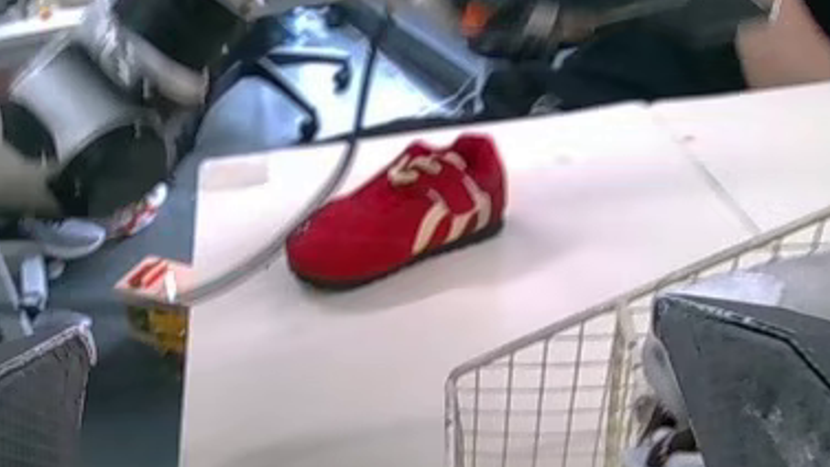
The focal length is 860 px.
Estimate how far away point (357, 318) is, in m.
0.553
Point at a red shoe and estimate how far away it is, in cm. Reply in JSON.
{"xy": [437, 201], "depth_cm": 55.8}
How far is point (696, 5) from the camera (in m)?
0.278
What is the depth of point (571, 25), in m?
0.305
